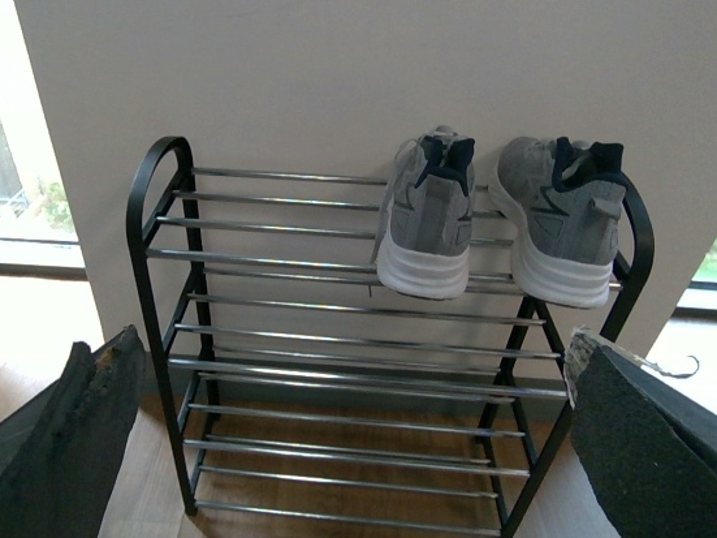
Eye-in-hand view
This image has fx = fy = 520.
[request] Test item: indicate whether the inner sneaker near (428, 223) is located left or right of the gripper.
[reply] right
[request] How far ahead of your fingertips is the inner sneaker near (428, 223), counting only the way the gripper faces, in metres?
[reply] approx. 0.309 metres
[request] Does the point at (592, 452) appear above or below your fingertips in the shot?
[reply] below
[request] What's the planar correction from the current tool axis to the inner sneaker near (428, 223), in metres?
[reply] right: 0.097 metres, then down: 0.141 metres
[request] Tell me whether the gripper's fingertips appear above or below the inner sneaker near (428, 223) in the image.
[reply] below
